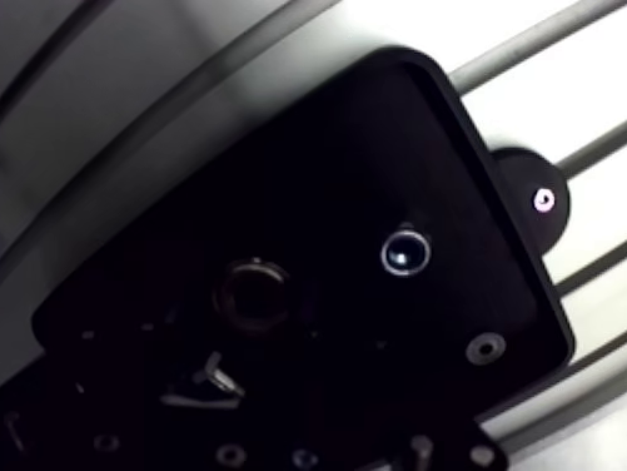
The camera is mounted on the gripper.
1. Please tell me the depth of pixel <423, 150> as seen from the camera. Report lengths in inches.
It's 6.3 in away.
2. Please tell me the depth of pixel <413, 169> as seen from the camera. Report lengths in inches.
It's 6.4 in away.
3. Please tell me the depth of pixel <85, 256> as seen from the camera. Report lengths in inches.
It's 7.5 in away.
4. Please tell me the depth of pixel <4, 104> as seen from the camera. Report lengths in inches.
It's 6.5 in away.
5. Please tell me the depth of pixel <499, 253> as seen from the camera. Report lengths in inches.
It's 6.9 in away.
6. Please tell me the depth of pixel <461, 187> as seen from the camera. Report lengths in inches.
It's 6.5 in away.
